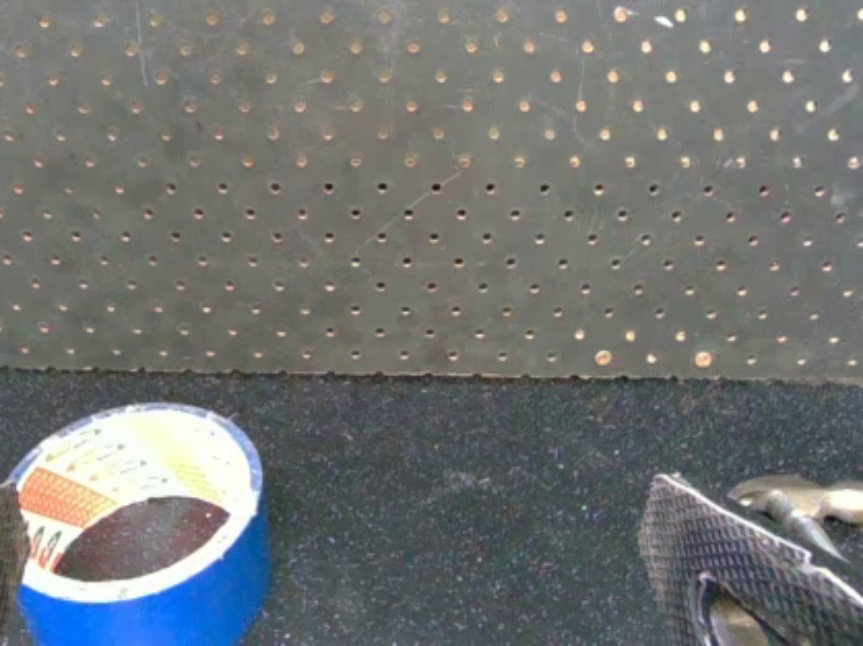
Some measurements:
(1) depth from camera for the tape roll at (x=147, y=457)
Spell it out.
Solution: Two hundred eighty millimetres.
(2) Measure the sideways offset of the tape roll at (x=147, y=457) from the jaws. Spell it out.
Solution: Left eighty-one millimetres.
